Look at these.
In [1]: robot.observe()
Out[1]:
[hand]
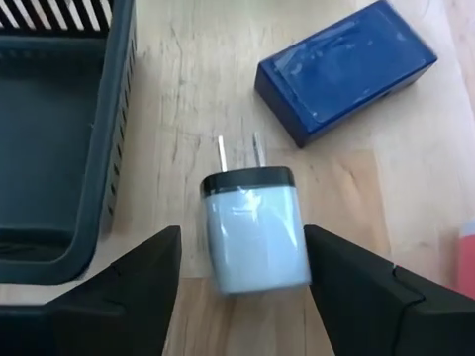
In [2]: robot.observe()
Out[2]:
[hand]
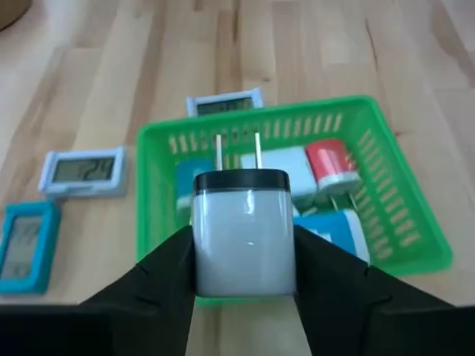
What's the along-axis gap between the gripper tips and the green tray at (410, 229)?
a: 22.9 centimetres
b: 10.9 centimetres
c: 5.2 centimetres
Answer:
c
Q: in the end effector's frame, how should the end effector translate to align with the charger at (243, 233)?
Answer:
Left 0.2 centimetres and up 1.3 centimetres.
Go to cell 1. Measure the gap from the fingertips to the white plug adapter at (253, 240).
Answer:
2.0 centimetres.
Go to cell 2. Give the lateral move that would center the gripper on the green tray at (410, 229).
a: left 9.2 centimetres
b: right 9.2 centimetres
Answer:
b
